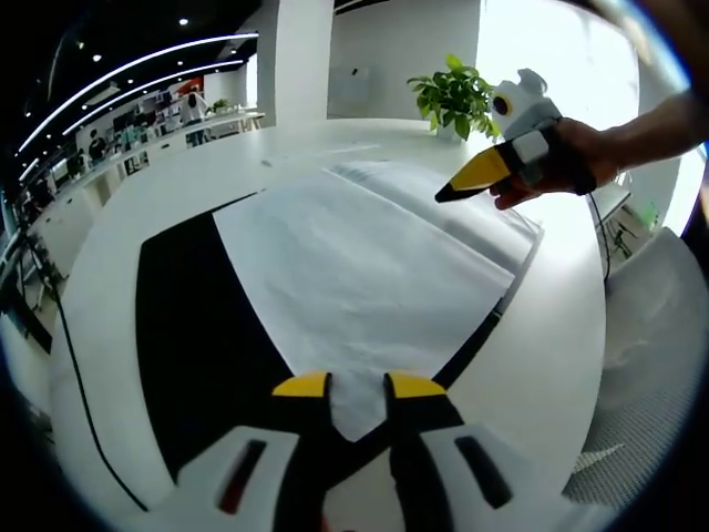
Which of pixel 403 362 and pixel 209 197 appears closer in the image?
pixel 403 362

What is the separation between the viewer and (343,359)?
0.132 metres

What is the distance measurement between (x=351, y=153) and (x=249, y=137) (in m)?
0.459

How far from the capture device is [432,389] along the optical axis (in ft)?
0.281

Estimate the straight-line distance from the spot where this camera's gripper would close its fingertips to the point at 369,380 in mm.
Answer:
10

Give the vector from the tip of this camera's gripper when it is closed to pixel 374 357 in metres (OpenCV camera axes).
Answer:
(0.007, -0.003, 0.018)

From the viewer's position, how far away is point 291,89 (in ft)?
6.771

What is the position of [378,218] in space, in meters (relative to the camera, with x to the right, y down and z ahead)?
(0.022, -0.050, 0.242)

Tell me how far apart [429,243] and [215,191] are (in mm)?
329

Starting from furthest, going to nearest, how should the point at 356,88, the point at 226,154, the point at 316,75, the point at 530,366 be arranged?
the point at 356,88 > the point at 316,75 > the point at 226,154 > the point at 530,366

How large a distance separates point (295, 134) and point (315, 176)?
469mm

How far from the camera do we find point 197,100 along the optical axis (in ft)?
8.517

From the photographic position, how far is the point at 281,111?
219.3 cm

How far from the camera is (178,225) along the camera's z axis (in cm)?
23.8

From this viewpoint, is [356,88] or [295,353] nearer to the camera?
[295,353]

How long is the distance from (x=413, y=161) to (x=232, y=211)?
1.222 ft

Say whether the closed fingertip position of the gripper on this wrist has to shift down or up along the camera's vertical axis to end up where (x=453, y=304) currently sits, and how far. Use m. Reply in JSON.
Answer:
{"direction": "up", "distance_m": 0.030}

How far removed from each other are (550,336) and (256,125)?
2.812m

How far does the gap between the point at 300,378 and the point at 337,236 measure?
0.474ft

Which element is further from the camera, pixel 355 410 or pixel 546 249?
pixel 546 249

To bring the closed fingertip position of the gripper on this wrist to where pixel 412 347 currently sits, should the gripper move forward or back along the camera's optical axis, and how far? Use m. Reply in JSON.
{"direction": "forward", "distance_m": 0.024}

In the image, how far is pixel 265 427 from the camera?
6.1cm

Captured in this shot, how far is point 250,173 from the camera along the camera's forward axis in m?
0.370

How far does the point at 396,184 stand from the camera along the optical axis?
30.6 cm

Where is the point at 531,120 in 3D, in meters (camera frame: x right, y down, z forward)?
(0.169, -0.142, 0.146)

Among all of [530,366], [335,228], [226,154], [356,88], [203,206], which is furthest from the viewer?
[356,88]

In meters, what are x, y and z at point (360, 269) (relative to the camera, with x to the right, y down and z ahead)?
(0.002, 0.003, 0.188)
